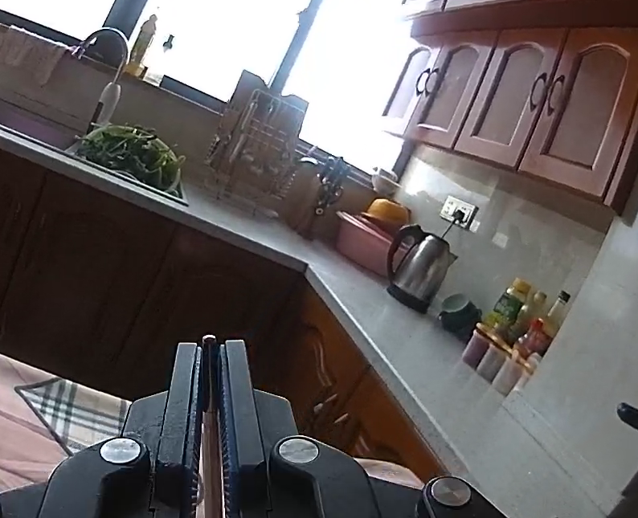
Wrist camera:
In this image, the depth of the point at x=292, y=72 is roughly 191 centimetres.
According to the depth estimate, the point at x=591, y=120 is 97 centimetres from the camera.
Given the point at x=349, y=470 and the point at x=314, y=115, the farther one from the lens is the point at x=314, y=115.
